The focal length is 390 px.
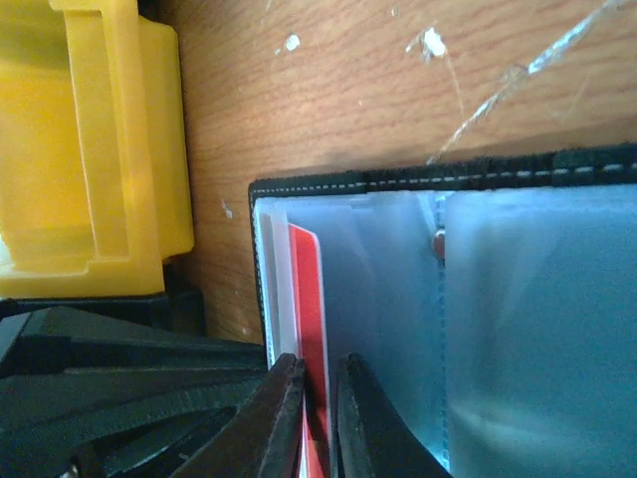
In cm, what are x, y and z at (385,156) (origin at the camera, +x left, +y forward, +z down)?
(-1.6, 9.0, -1.8)

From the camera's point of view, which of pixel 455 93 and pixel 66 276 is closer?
pixel 455 93

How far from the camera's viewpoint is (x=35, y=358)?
0.122 meters

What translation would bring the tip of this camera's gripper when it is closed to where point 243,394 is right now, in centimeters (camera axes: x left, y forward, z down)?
(2.6, 2.9, 1.8)

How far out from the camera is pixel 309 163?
4.42 inches

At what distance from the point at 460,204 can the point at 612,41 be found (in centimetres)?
3.2

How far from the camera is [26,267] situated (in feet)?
0.551

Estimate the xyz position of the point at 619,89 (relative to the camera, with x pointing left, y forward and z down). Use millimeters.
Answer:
(-42, 54, -21)

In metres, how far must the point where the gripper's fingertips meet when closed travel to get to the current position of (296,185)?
0.052

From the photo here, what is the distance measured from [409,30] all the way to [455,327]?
0.061 meters

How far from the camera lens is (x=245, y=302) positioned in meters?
0.160

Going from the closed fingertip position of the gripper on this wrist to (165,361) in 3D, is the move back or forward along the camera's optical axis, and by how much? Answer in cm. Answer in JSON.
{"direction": "forward", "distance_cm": 3.8}

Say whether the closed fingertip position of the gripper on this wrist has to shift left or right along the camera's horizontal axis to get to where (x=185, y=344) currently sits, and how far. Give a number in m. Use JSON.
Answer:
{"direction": "left", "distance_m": 0.047}

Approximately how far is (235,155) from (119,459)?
0.113 meters

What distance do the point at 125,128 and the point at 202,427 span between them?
11.0 centimetres

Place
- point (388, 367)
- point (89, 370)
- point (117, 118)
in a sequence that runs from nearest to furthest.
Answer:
1. point (388, 367)
2. point (89, 370)
3. point (117, 118)

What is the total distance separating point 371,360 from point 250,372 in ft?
0.178

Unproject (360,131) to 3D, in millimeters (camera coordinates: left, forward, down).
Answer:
(-10, 94, -25)

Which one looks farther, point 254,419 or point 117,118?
point 117,118

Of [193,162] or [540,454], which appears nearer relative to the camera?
[540,454]

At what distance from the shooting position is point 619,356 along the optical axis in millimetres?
57

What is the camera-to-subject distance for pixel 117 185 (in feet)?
0.484

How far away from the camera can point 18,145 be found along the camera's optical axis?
253 millimetres

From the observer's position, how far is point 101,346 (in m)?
0.126

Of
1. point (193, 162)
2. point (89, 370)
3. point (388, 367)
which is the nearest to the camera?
point (388, 367)

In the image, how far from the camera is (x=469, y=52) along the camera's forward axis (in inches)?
2.76

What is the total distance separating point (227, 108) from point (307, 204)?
6.8cm
